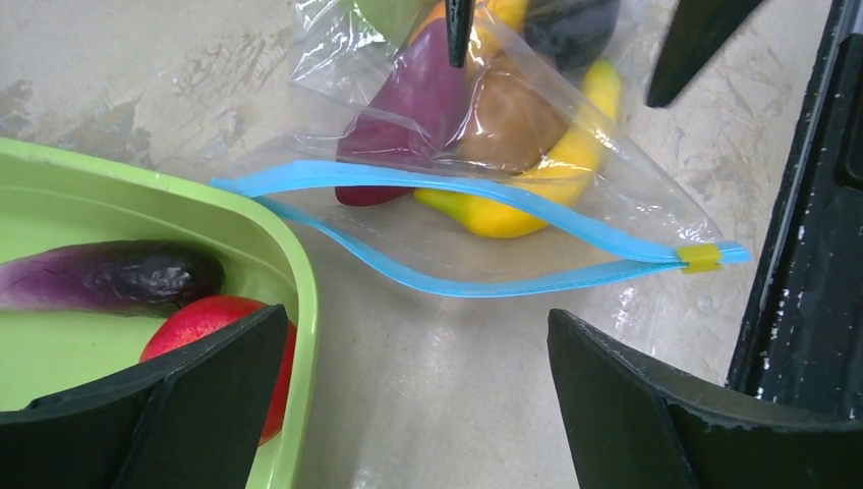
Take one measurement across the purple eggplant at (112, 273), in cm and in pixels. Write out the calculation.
Actual size ~ 3.9 cm
Edges: (111, 313), (113, 241)
Apparent size = sqrt((113 - 111)**2 + (313 - 241)**2) = 72 px
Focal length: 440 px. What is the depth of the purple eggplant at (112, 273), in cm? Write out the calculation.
Depth = focal length * actual size / apparent size = 440 * 3.9 / 72 = 23.8 cm
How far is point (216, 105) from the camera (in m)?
0.314
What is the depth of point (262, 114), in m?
0.311
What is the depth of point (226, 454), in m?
0.105
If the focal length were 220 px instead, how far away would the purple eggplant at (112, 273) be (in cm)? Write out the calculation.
Depth = focal length * actual size / apparent size = 220 * 3.9 / 72 = 11.9 cm
